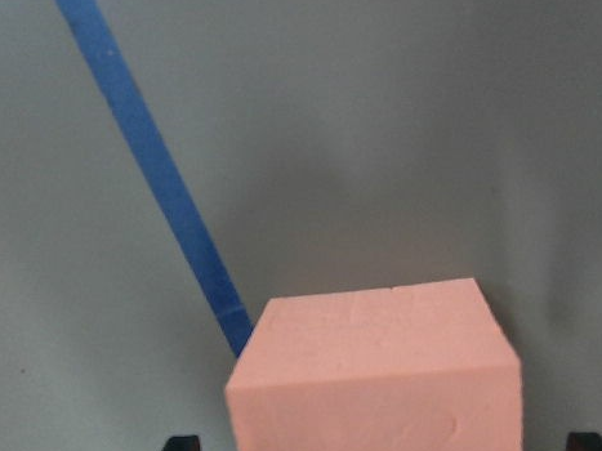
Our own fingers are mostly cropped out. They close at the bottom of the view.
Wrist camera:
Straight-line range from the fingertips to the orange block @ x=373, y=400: 1.5 in.
